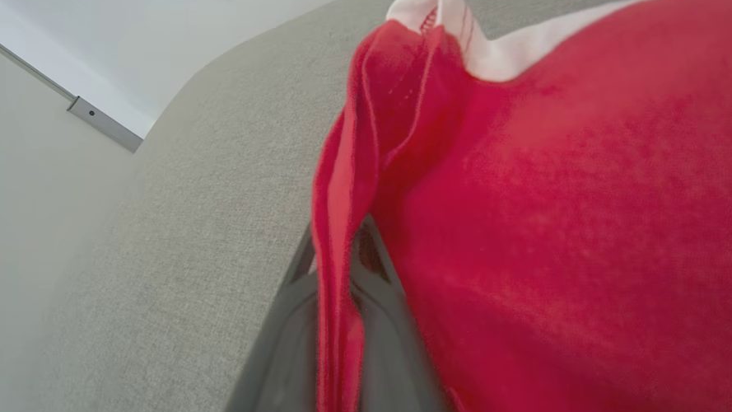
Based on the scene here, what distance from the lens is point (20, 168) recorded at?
0.69 meters

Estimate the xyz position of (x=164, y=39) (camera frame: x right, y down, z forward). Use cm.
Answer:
(-34.9, -28.7, 69.3)

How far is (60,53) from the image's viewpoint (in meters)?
0.77

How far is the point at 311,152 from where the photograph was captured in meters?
0.24

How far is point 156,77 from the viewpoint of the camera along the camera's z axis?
78.4 centimetres

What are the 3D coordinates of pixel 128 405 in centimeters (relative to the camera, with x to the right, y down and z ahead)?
(-13.7, 11.5, 22.6)

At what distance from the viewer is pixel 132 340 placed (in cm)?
26.0

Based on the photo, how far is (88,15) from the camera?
700 millimetres

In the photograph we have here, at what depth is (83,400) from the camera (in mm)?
266

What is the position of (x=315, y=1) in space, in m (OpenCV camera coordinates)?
(-0.068, -0.275, 0.547)

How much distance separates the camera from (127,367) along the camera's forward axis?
9.76 inches

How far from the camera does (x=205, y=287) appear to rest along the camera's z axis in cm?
23.7
